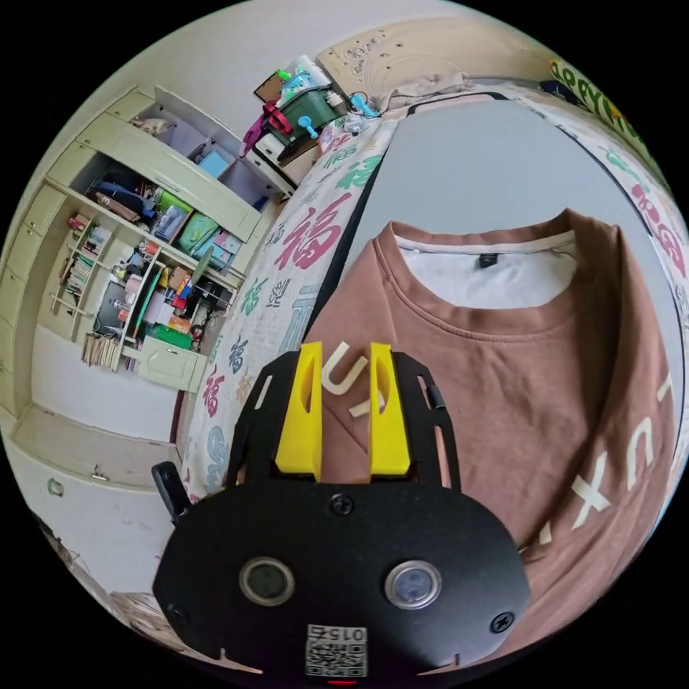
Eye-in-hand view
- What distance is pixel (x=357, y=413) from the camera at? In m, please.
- ~0.194 meters.
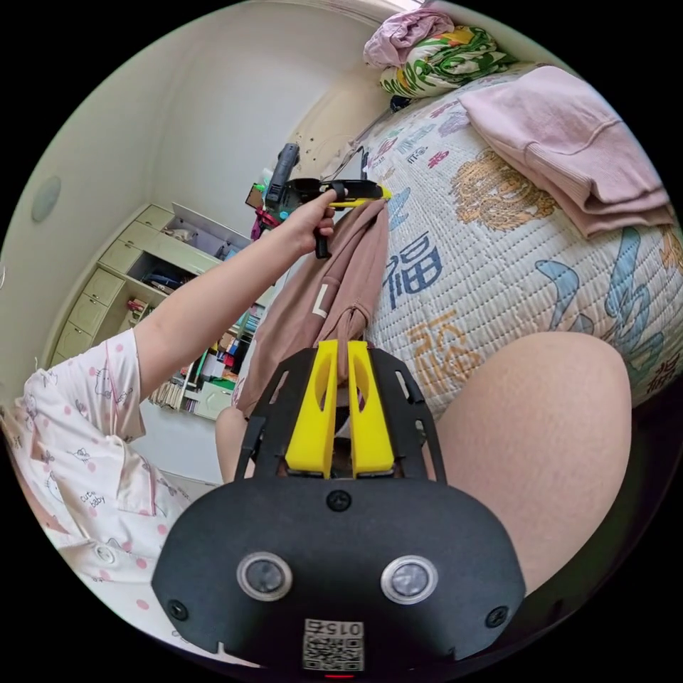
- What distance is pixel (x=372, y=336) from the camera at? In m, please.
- ~0.238 meters.
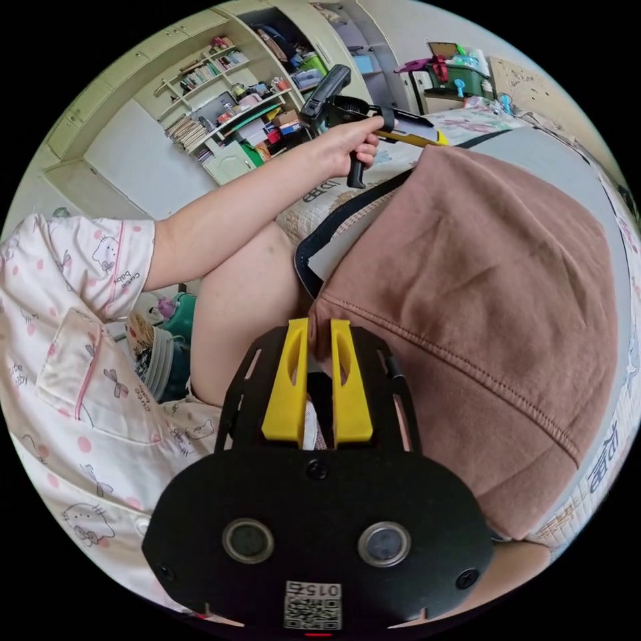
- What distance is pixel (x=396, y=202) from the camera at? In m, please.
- ~0.177 meters.
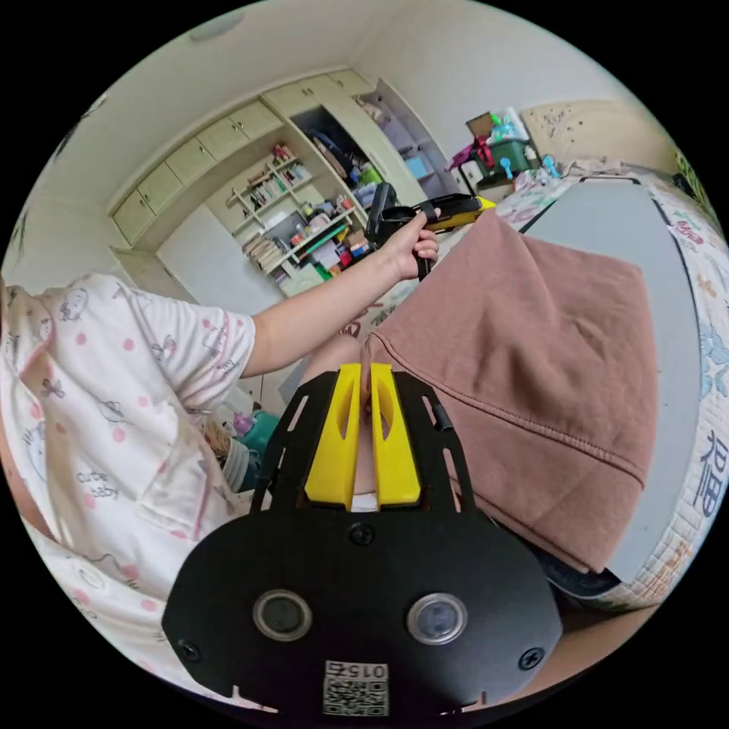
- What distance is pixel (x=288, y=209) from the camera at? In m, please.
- ~2.114 meters.
